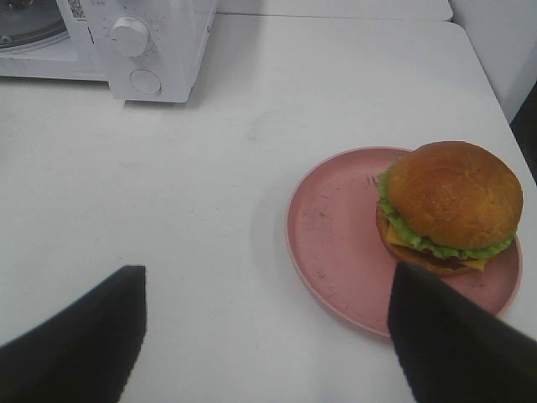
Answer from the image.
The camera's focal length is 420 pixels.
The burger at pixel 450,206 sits 25.4 centimetres from the gripper's fingertips.
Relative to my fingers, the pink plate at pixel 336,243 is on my right.
